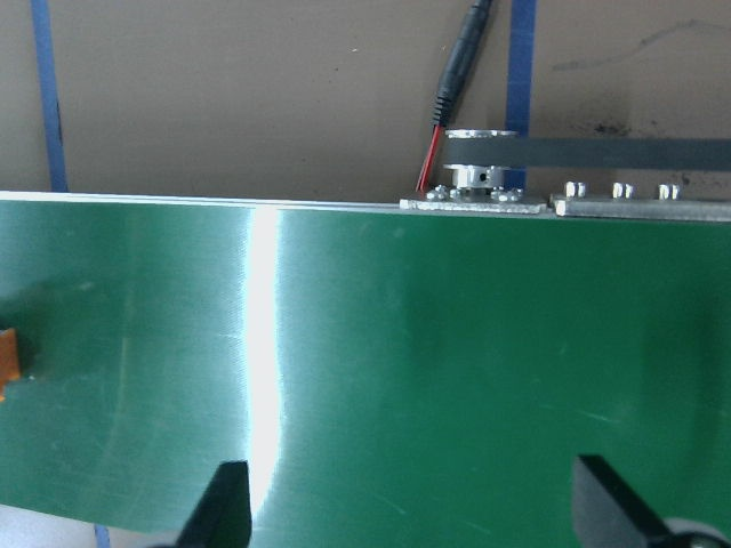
**I'd like to know how much farther the point at <394, 200> is than the point at <449, 392> from where the camera is. Measure in centimeters. Answer in JSON.**
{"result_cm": 5.8}

**Find the depth of the point at <537, 499>. Measure in centimeters. Answer in JSON.**
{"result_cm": 19.5}

**What's the as-the-crow-flies distance from the point at <3, 305> to the point at <372, 322>? Measure in centimeters. Answer in JSON.**
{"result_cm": 16.7}

**Is the gap between the camera and the point at <620, 346> smaller than 30 centimeters? Answer in JSON.**
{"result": true}

